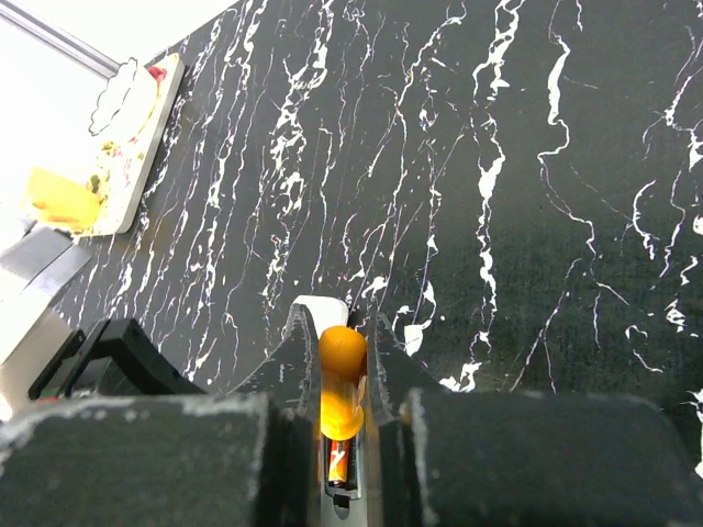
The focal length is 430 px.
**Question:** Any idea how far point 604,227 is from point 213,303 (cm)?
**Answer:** 33.4 centimeters

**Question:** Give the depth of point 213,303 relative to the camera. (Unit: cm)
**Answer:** 41.5 centimeters

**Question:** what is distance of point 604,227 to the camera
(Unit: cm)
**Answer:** 21.7 centimeters

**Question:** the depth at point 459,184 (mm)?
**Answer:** 280 millimeters

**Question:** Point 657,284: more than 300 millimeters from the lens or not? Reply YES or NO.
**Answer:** NO

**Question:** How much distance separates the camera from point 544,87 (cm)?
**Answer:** 26.3 centimeters

